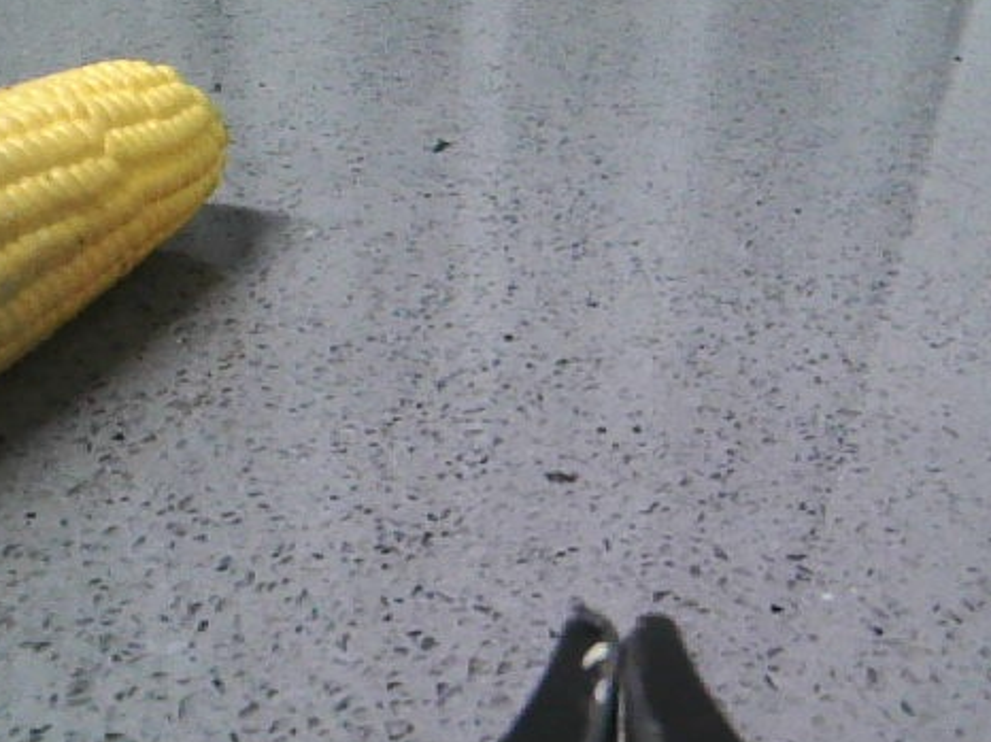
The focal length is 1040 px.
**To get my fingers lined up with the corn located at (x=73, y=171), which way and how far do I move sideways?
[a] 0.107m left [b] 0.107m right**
[a] 0.107m left

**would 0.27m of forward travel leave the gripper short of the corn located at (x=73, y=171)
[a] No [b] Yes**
[a] No

